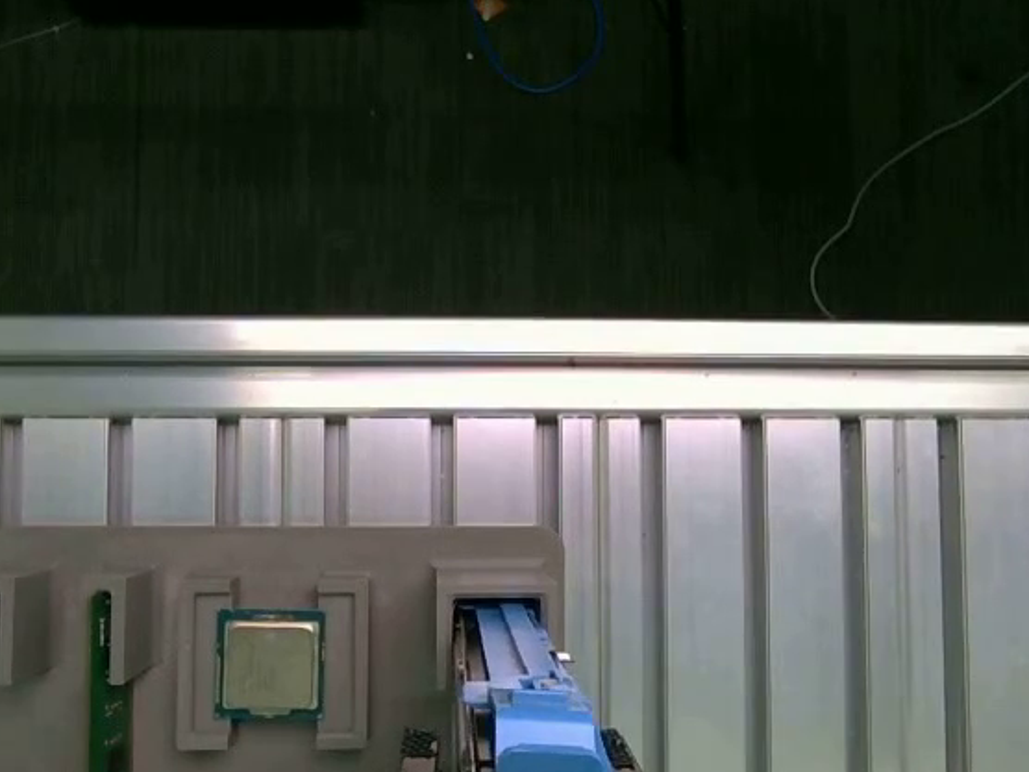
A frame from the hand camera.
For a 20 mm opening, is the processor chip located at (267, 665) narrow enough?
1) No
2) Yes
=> 1
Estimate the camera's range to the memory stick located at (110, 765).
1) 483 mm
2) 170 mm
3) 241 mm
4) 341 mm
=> 3
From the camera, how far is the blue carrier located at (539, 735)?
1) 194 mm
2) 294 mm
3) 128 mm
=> 3
